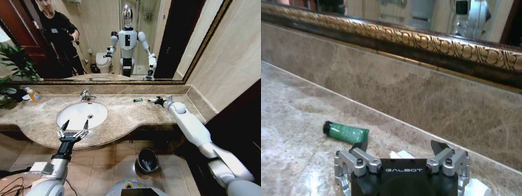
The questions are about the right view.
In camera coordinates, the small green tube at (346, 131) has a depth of 30 centimeters.
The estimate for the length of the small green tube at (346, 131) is 10 centimeters.
